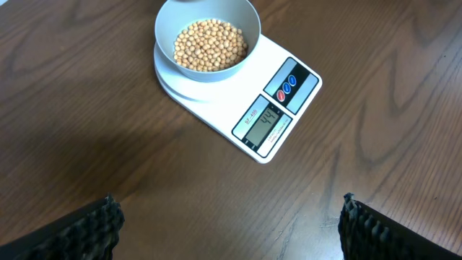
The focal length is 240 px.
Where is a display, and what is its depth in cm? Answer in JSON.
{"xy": [268, 118], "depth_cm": 30.8}
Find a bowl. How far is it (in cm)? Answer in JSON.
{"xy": [182, 11], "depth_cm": 29.3}
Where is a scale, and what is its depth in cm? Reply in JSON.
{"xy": [250, 105], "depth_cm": 30.8}
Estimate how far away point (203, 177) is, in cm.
30.1
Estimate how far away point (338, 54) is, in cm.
36.5
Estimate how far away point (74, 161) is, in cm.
29.8
